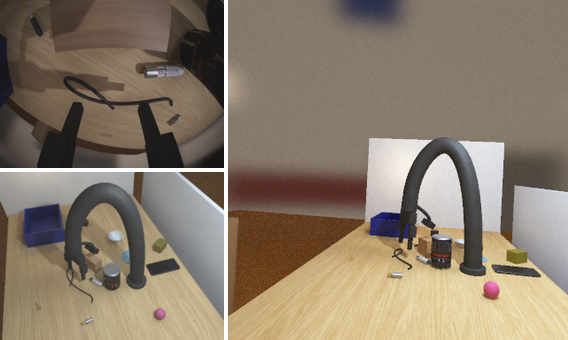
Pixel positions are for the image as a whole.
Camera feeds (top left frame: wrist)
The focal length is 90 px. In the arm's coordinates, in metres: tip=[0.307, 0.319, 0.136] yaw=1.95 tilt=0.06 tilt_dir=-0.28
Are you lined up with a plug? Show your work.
Plug: at (36, 25)
Spot straight below the gripper: (111, 87)
Error right in the image ≈ -0.114 m
Error up in the image ≈ 0.116 m
Image right, in the arm's axes = (cos(yaw), sin(yaw)) = (cos(1.95), sin(1.95)) = (-0.370, 0.929)
Image up, in the arm's axes = (-sin(yaw), cos(yaw)) = (-0.929, -0.370)
Move = error right × image right + error up × image up = -0.114 × (-0.370, 0.929) + 0.116 × (-0.929, -0.370) = (-0.066, -0.149) m
Goal = tip + move = (0.307, 0.319) + (-0.066, -0.149) = (0.241, 0.170) m
Distance to move = √((-0.066)² + (-0.149)²) = 0.163 m
Lined up (within 0.02 m)? 0.163 ≥ 0.02, so no
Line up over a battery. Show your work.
Battery: at (163, 71)
Spot straight below the gripper: (111, 87)
Error right in the image ≈ 0.071 m
Error up in the image ≈ 0.045 m
Image right, in the arm's axes = (cos(yaw), sin(yaw)) = (cos(1.95), sin(1.95)) = (-0.370, 0.929)
Image up, in the arm's axes = (-sin(yaw), cos(yaw)) = (-0.929, -0.370)
Move = error right × image right + error up × image up = 0.071 × (-0.370, 0.929) + 0.045 × (-0.929, -0.370) = (-0.068, 0.049) m
Goal = tip + move = (0.307, 0.319) + (-0.068, 0.049) = (0.239, 0.368) m
Distance to move = √((-0.068)² + 0.049²) = 0.084 m
Lined up already (within 0.02 m)? 0.084 ≥ 0.02, so no
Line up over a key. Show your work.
Key: at (108, 135)
Spot straight below the gripper: (111, 87)
Error right in the image ≈ -0.008 m
Error up in the image ≈ -0.204 m
Image right, in the arm's axes = (cos(yaw), sin(yaw)) = (cos(1.95), sin(1.95)) = (-0.370, 0.929)
Image up, in the arm's axes = (-sin(yaw), cos(yaw)) = (-0.929, -0.370)
Move = error right × image right + error up × image up = -0.008 × (-0.370, 0.929) + (-0.204) × (-0.929, -0.370) = (0.192, 0.068) m
Goal = tip + move = (0.307, 0.319) + (0.192, 0.068) = (0.499, 0.387) m
Distance to move = √(0.192² + 0.068²) = 0.204 m
Lined up already (within 0.02 m)? 0.204 ≥ 0.02, so no
